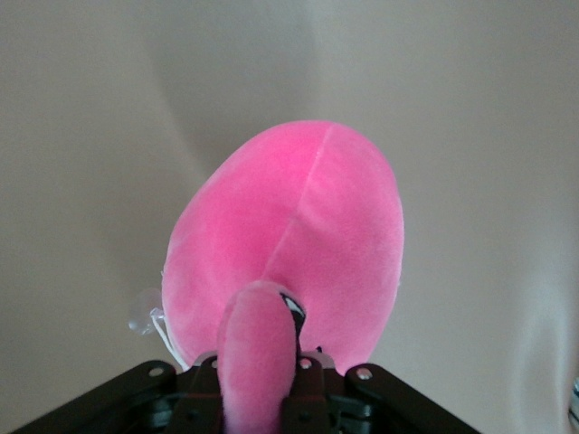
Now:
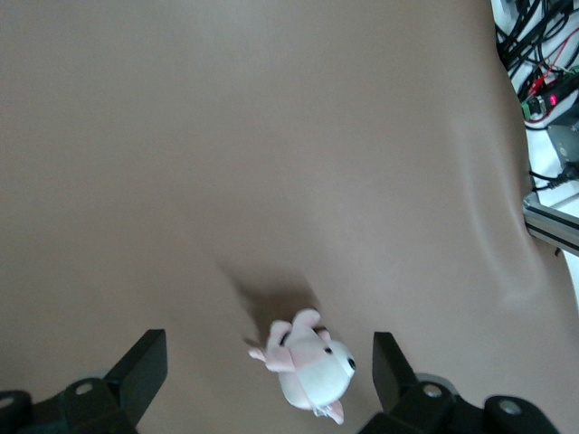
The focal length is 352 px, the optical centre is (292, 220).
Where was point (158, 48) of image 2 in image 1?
[224, 157]
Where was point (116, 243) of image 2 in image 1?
[122, 335]
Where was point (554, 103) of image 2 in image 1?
out of view
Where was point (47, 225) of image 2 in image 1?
[49, 302]
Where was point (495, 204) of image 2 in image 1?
[543, 387]
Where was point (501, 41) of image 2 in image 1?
out of view
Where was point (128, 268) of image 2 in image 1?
[128, 360]
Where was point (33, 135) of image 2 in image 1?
[56, 212]
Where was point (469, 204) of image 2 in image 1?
[516, 381]
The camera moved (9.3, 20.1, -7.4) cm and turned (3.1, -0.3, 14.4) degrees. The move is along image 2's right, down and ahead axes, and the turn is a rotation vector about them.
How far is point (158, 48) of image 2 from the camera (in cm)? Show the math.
In image 1: (224, 157)
Lens distortion: small
With the camera's turn undone = (224, 157) rotated by (-3.1, 0.3, -14.4) degrees = (215, 195)
Shift in y = 195 − 48 = 147 px
Pixels from centre = 195 − 220 = -25 px
Depth = (focal length × move down − pixels from centre × move ahead) ÷ shift = (352 × 20.1 − (-25) × (-7.4)) ÷ 147 = (7075.2 − 185) ÷ 147 = 6890.2 ÷ 147 = 46.9 cm
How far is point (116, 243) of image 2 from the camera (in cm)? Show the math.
In image 1: (122, 335)
Lens distortion: small
With the camera's turn undone = (122, 335) rotated by (-3.1, 0.3, -14.4) degrees = (157, 396)
Shift in y = 396 − 243 = 153 px
Pixels from centre = 396 − 220 = 176 px
Depth = (focal length × move down − pixels from centre × move ahead) ÷ shift = (352 × 20.1 − 176 × (-7.4)) ÷ 153 = (7075.2 − (-1302.4)) ÷ 153 = 8377.6 ÷ 153 = 54.8 cm
